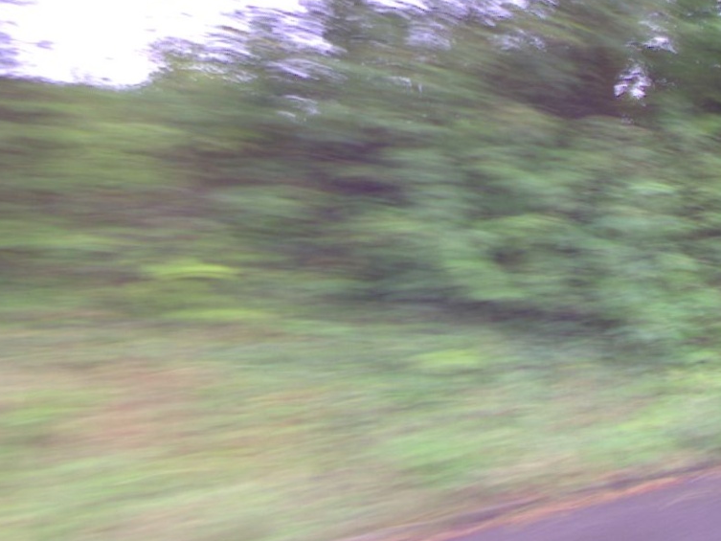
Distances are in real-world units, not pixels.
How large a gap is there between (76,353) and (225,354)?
778 mm

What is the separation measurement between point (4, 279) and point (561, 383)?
3441 millimetres

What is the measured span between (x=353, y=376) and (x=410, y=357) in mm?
383

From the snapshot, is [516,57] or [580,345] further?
[516,57]

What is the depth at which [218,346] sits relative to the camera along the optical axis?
5.13m

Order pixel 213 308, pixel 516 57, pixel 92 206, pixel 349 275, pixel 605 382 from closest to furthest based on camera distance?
pixel 92 206
pixel 213 308
pixel 349 275
pixel 605 382
pixel 516 57

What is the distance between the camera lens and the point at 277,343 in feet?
17.7

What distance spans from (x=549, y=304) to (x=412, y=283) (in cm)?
103

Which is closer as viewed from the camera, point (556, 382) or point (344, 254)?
point (344, 254)

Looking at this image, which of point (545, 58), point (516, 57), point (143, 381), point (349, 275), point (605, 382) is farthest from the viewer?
point (545, 58)

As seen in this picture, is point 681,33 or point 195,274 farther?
point 681,33

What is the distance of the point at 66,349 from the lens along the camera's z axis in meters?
4.66

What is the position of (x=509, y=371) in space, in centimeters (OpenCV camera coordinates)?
(93, 60, 590)

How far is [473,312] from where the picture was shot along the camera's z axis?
6419 millimetres

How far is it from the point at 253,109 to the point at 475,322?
2329mm

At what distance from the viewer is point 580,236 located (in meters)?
6.56

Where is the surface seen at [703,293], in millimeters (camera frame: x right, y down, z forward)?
(2571, 162, 7042)

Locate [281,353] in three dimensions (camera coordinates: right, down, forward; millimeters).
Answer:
(-429, 436, 5262)

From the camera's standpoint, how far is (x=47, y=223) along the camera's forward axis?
4.89 m

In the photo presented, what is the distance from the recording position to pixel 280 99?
6.97 meters

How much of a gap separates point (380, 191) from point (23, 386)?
2.48 metres

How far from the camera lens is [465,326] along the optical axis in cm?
608

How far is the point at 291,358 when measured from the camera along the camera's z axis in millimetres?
5296
